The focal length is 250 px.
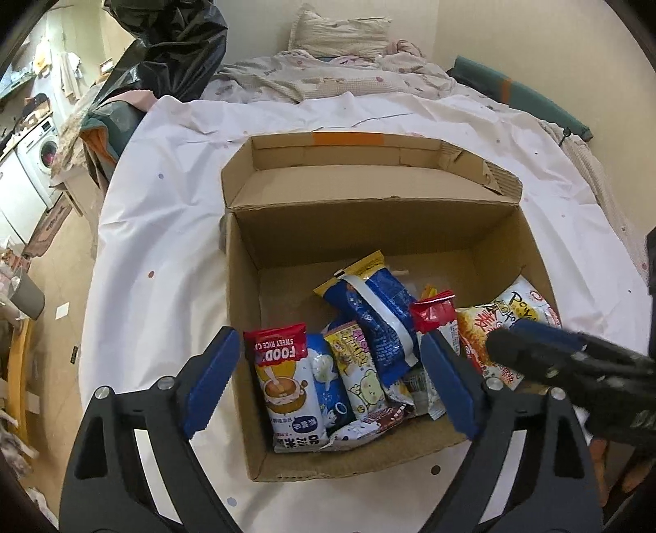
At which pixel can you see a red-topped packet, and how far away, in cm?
(434, 315), 18.1 cm

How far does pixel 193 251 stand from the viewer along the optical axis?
0.978 feet

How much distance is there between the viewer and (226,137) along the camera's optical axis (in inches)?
17.64

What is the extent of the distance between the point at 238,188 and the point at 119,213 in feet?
0.74

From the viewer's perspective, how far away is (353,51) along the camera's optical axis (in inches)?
41.38

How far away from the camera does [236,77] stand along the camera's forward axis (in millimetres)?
686

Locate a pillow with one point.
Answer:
(340,37)

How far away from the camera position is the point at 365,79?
2.155ft

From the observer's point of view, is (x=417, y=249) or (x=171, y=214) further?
(x=171, y=214)

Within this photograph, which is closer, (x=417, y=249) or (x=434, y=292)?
(x=434, y=292)

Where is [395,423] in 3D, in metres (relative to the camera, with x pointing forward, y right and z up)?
(0.160, 0.050, -0.122)

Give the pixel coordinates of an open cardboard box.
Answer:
(242,287)

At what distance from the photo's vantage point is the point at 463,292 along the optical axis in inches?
10.68

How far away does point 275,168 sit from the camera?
0.32 metres

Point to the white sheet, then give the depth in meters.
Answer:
(163, 245), 0.296 meters

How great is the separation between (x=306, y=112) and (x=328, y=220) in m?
0.58

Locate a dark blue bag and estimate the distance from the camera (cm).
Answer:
[377, 311], 19.6 cm

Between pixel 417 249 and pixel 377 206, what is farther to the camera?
pixel 417 249

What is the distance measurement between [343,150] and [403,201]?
180mm

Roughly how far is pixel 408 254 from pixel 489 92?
1264mm

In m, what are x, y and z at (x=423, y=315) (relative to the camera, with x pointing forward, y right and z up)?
(0.181, 0.072, -0.040)

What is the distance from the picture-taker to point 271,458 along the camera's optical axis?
0.437ft

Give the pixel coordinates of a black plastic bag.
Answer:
(172,44)
